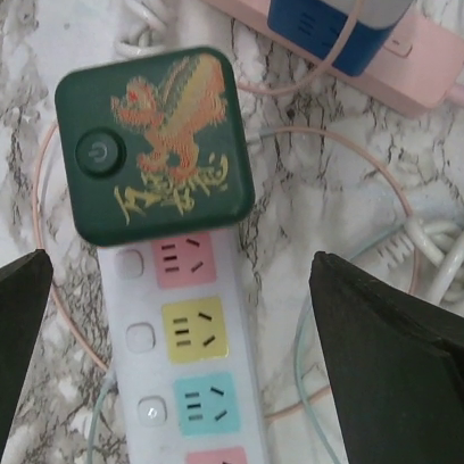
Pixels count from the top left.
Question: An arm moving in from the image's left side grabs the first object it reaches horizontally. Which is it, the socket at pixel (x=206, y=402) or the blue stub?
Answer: the socket

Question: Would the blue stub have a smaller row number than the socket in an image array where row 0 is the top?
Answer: yes

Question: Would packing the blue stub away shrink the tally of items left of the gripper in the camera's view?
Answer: no

